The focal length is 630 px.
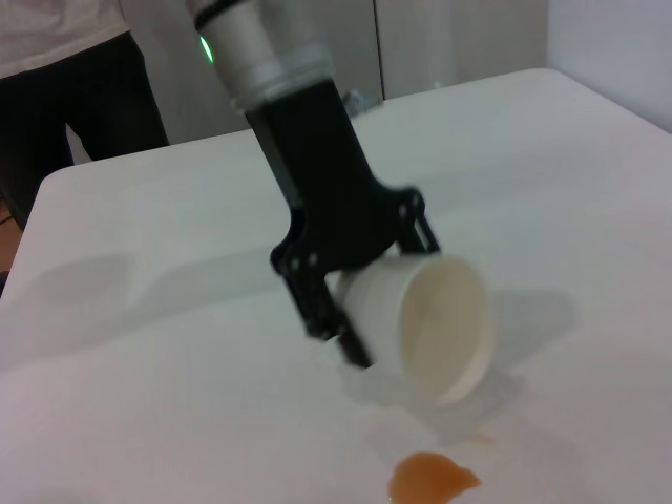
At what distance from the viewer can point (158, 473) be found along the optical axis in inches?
14.08

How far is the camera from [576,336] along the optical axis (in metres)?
0.412

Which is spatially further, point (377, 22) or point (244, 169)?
point (377, 22)

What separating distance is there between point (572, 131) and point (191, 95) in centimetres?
138.6

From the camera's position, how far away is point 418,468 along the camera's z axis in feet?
1.121

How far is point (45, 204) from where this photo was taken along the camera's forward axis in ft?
2.139

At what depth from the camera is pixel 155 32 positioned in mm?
1723

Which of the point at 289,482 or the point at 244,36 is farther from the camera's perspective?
the point at 289,482

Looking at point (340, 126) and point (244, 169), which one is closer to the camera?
point (340, 126)

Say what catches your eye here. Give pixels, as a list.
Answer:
- white paper cup (431, 321)

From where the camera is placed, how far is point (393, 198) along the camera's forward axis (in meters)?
0.317

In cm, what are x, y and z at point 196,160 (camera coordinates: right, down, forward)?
(-16.2, -10.3, 70.4)

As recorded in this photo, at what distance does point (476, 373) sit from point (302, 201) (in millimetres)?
124

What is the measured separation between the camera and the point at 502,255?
49.3cm

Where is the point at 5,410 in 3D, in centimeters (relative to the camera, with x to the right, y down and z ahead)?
(-21.6, 10.0, 41.1)

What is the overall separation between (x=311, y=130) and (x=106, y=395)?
23.3 centimetres

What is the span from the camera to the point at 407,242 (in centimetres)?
32.3

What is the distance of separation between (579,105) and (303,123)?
0.515 meters
